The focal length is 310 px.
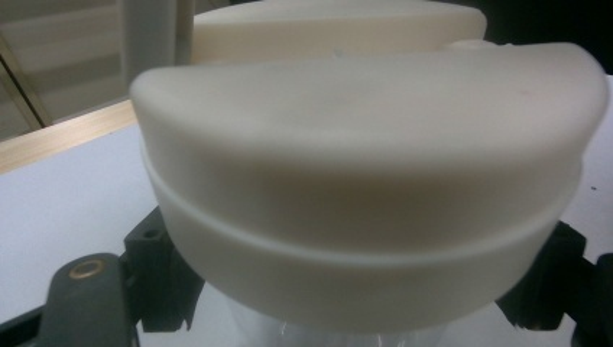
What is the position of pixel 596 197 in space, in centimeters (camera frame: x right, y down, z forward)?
(18.1, 1.5, 19.5)

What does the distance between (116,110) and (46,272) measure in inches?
8.95

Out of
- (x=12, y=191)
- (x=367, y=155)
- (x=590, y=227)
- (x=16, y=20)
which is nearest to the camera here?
(x=367, y=155)

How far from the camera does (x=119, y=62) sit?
1.231 metres

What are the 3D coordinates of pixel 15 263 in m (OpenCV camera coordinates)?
(-0.147, 0.045, 0.157)

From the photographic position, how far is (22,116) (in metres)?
1.078

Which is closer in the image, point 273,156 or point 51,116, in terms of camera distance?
point 273,156

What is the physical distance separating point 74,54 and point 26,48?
12.9 centimetres

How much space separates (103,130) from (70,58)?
3.599ft

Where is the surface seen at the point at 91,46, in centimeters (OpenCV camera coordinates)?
(-78.9, -46.6, 114.2)

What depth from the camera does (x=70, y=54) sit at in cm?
110.3

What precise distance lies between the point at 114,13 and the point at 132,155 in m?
1.239

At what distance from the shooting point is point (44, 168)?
21.7 centimetres

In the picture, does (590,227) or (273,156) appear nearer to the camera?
(273,156)

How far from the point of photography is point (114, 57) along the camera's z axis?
121.2 cm

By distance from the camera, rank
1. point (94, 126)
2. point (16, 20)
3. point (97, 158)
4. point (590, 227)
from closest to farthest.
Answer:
point (590, 227) < point (97, 158) < point (94, 126) < point (16, 20)

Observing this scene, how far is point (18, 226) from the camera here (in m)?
0.176

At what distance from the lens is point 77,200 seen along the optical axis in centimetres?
19.3

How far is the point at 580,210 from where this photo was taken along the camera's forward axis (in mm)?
186

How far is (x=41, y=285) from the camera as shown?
5.81 inches

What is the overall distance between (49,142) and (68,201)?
13.6 centimetres

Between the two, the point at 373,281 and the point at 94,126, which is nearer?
the point at 373,281
